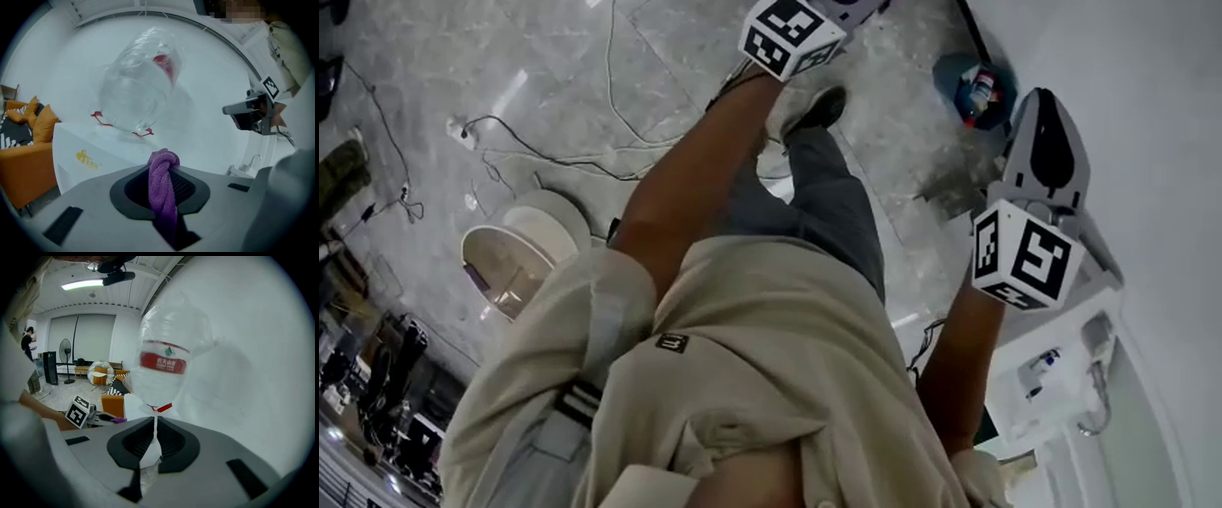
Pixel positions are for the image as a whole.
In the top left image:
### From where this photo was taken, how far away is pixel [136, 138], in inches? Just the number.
18.4

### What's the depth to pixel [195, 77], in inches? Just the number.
20.3

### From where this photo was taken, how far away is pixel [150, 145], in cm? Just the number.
47.7

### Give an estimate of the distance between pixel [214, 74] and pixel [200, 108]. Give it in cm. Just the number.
44.7

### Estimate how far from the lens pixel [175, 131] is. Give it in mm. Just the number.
494

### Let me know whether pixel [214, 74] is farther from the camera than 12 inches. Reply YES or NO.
YES

